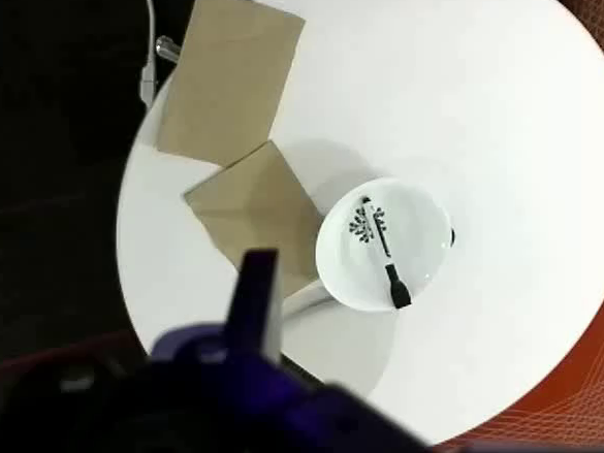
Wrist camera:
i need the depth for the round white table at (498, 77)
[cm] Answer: 80.5
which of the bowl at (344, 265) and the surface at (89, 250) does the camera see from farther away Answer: surface at (89, 250)
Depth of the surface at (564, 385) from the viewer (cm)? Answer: 146.6
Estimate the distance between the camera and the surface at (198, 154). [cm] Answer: 73.7
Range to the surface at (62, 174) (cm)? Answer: 142.1
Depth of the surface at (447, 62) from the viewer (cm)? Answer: 78.2
